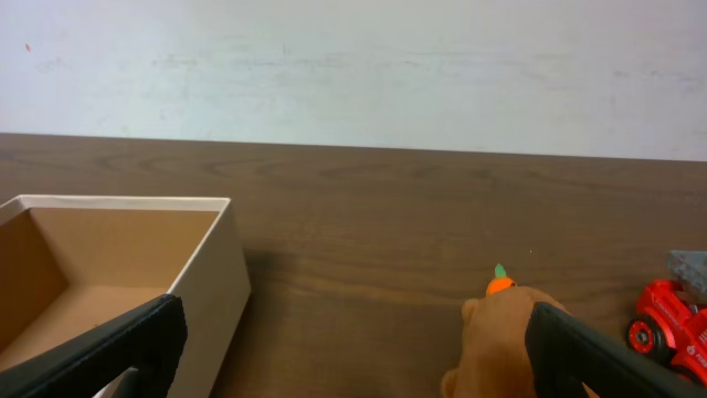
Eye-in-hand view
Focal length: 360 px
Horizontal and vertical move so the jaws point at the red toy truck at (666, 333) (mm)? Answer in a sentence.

Move 217 mm to the right and 115 mm down to align with the red toy truck at (666, 333).

